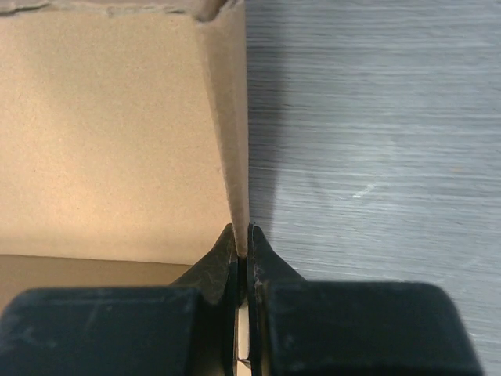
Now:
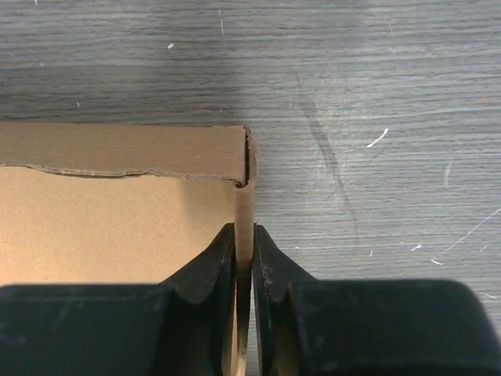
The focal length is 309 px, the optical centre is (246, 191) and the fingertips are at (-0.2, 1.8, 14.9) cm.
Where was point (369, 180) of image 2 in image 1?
[356, 222]
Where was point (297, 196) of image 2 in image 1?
[297, 228]
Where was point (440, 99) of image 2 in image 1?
[418, 165]
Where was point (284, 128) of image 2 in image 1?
[287, 177]
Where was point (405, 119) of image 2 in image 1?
[387, 178]
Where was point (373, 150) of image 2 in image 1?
[359, 200]
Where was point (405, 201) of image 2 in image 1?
[388, 243]
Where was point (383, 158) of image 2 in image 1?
[369, 207]
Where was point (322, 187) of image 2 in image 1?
[317, 224]
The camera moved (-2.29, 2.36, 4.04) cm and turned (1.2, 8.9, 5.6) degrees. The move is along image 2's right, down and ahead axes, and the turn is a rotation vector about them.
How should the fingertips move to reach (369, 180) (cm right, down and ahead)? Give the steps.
Match in image 1: (356, 222)
Lens distortion: small
With the camera's turn undone = (356, 222) rotated by (-1.2, -8.9, -5.6) degrees = (307, 219)
Shift in x = 307 - 369 = -62 px
Pixels from centre = 307 - 246 = 61 px
Depth = (focal length × move right - pixels from centre × move ahead) / shift = (309 × (-2.29) - 61 × 4.04) / (-62) = (-707.61 - 246.44) / (-62) = -954.05 / (-62) = 15.4 cm
Right of the camera = (x - centre x) × depth / focal length = (369 - 246) × 15.4 / 309 = 6.1 cm
Down from the camera = (y - centre y) × depth / focal length = (180 - 191) × 15.4 / 309 = -0.5 cm
Offset = (right, down, depth) - fingertips = (6.1, -0.5, 15.4) - (-0.2, 1.8, 14.9) = (6.3, -2.3, 0.5) cm
Would closing now pinch that exact spot? no
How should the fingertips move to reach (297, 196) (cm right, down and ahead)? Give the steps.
Match in image 1: (297, 228)
Lens distortion: small
With the camera's turn undone = (297, 228) rotated by (-1.2, -8.9, -5.6) degrees = (252, 231)
Shift in x = 252 - 297 = -45 px
Pixels from centre = 252 - 246 = 6 px
Depth = (focal length × move right - pixels from centre × move ahead) / shift = (309 × (-2.29) - 6 × 4.04) / (-45) = (-707.61 - 24.24) / (-45) = -731.85 / (-45) = 16.3 cm
Right of the camera = (x - centre x) × depth / focal length = (297 - 246) × 16.3 / 309 = 2.7 cm
Down from the camera = (y - centre y) × depth / focal length = (196 - 191) × 16.3 / 309 = 0.3 cm
Offset = (right, down, depth) - fingertips = (2.7, 0.3, 16.3) - (-0.2, 1.8, 14.9) = (2.9, -1.5, 1.4) cm
Would closing now pinch that exact spot? no
